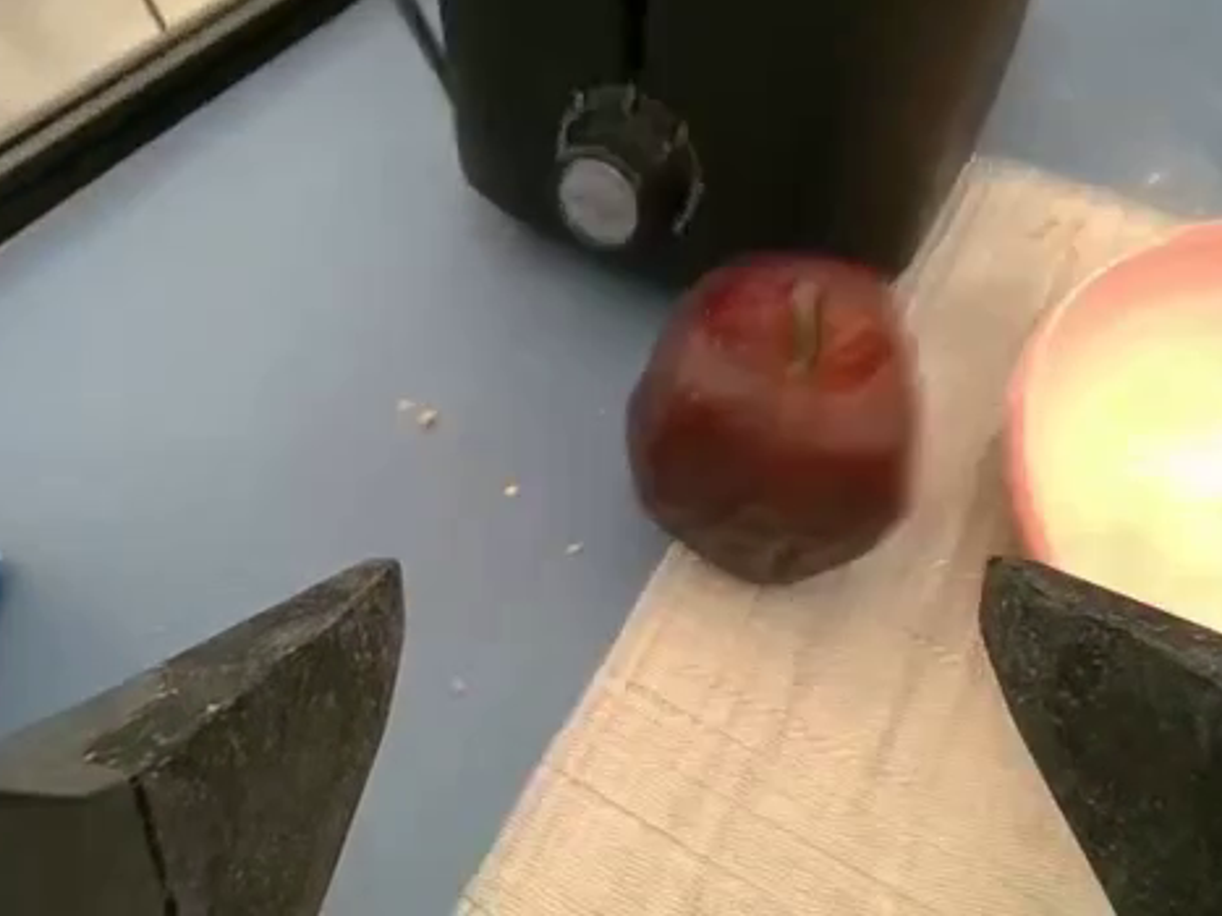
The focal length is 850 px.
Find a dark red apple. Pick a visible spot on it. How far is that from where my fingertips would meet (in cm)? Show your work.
Where the fingertips would meet: pixel (710, 601), depth ≈ 11.0 cm
Dark red apple: pixel (773, 396), depth ≈ 14.9 cm
Ahead = object depth − fingertip depth = 14.9 − 11.0 = 3.9 cm
Right of the fingertips ≈ 1.5 cm
Down from the fingertips ≈ -2.9 cm
Total distance = √(ahead² + right² + down²) = √(3.9² + 1.5² + (-2.9)²) = 5.1 cm
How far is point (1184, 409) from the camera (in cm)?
23.0
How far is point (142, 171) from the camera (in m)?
0.29
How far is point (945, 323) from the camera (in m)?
0.25
